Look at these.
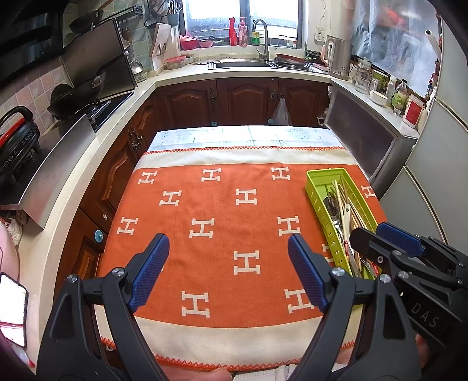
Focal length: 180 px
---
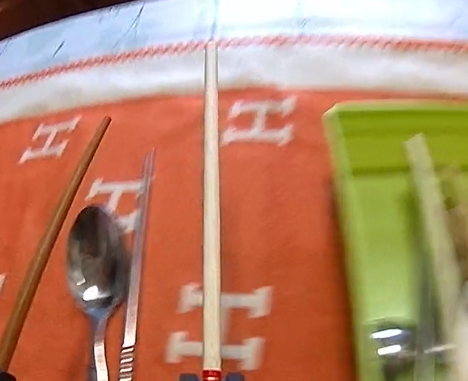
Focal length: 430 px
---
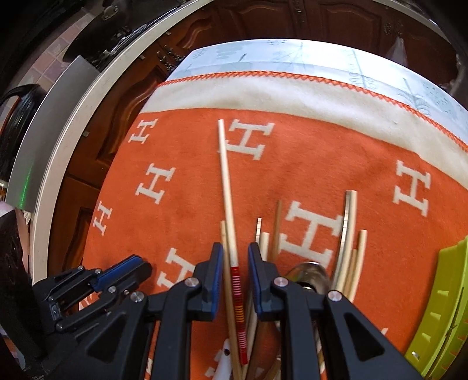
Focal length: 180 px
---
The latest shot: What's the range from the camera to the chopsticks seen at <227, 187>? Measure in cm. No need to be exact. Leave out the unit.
16
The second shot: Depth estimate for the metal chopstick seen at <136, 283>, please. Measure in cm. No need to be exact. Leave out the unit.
23
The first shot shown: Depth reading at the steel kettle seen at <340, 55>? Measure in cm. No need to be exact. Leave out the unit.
78
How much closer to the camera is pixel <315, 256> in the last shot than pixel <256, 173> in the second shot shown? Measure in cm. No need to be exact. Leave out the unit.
14
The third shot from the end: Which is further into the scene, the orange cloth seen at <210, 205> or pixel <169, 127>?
pixel <169, 127>
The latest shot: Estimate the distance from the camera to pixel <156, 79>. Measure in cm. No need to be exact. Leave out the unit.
37
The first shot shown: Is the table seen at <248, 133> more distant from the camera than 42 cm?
Yep
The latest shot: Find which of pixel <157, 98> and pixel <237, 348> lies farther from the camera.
pixel <157, 98>
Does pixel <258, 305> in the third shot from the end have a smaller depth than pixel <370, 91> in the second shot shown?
Yep
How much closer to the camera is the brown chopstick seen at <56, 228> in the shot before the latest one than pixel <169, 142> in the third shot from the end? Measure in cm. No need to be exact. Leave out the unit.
30
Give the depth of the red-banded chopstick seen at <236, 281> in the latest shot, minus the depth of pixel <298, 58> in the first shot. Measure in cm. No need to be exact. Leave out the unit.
-83
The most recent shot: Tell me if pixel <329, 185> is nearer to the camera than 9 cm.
Nope
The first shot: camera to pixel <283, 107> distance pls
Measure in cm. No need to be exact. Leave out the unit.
101
